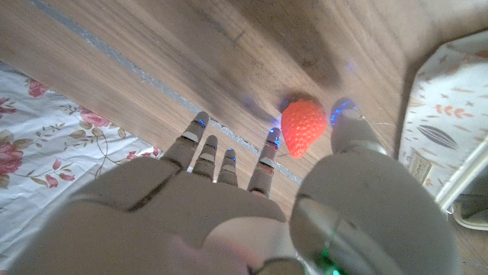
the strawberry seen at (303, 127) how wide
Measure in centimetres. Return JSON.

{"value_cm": 3.6}

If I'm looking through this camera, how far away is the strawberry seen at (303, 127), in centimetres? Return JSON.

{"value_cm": 14.1}

